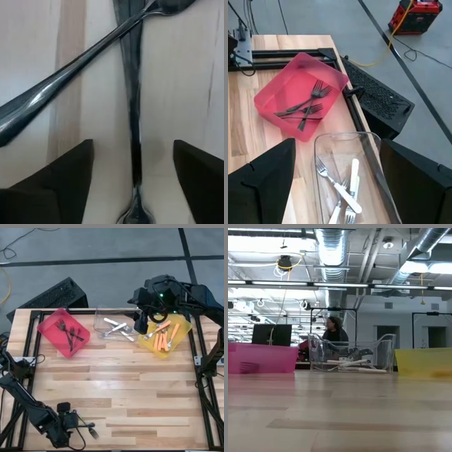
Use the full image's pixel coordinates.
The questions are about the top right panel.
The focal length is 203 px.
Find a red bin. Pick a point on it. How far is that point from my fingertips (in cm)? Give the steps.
Where the fingertips would meet: pixel (338, 147), depth ~ 10.9 cm
Red bin: pixel (304, 93), depth ~ 65.6 cm
Ahead = object depth - fingertip depth = 65.6 - 10.9 = 54.7 cm
Right of the fingertips ~ -5.9 cm
Down from the fingertips ~ -8.2 cm
Distance = sqrt(ahead**2 + right**2 + down**2) = sqrt(54.7**2 + (-5.9)**2 + (-8.2)**2) = 55.6 cm
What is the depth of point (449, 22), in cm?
298.5
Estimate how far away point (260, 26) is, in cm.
212.2
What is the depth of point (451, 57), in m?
2.494
